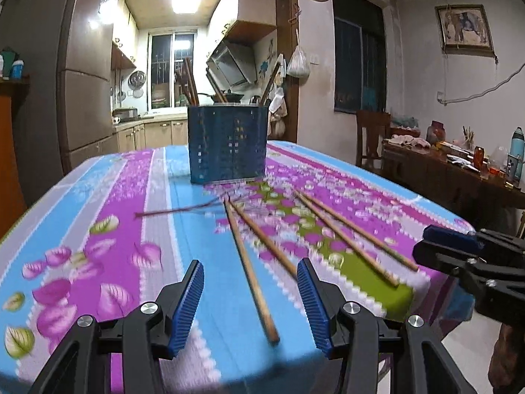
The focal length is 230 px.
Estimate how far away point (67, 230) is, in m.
0.24
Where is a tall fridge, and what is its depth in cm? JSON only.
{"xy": [69, 127], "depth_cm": 67.6}
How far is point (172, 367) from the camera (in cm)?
10.9
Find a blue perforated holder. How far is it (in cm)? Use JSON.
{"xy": [226, 134], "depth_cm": 37.7}
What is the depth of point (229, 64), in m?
2.35
